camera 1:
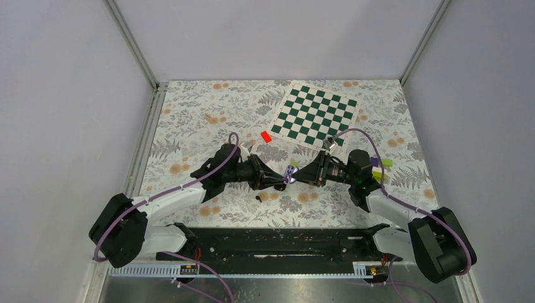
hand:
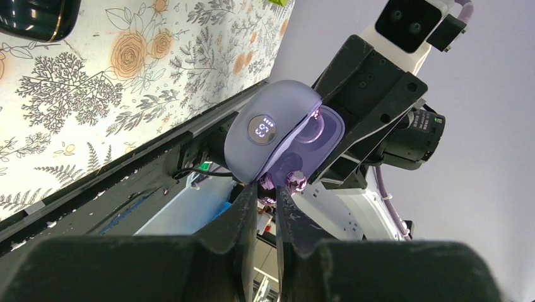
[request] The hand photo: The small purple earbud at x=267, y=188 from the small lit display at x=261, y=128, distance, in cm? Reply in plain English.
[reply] Taking depth into account, the small purple earbud at x=267, y=188 and the small lit display at x=261, y=128 are 3.3 cm apart.
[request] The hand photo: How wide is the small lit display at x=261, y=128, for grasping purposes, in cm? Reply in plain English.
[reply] A gripper closing on the small lit display at x=261, y=128 needs an opening of about 1.5 cm.
